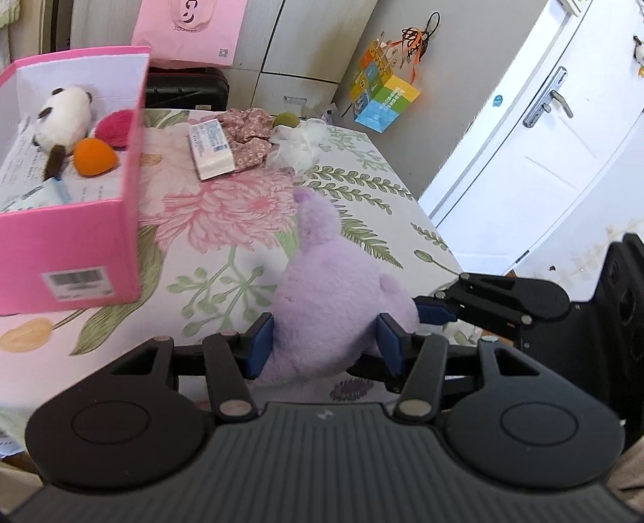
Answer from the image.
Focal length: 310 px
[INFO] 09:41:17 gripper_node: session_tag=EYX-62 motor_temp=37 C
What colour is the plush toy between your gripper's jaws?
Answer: Light purple
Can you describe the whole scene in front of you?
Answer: Your black gripper is closed around a soft plush toy over a surface covered with a floral cloth. An open box with small soft items sits to the left, and a few small things lie further back. Behind them are pale cabinets, a hanging colourful bag and a white door.
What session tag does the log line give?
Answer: The session tag is EYX-62.
Could you estimate how far pixel (408, 206) is from the camera?
Answer: 44.1 cm
Pixel (408, 206) is how far from the floral bedspread at (221, 224)?
Answer: 27.7 cm
Figure out whether the floral bedspread at (221, 224) or pixel (428, 321) is nearer the camera.
Answer: pixel (428, 321)
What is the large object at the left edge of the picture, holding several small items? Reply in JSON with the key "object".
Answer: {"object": "open pink box"}
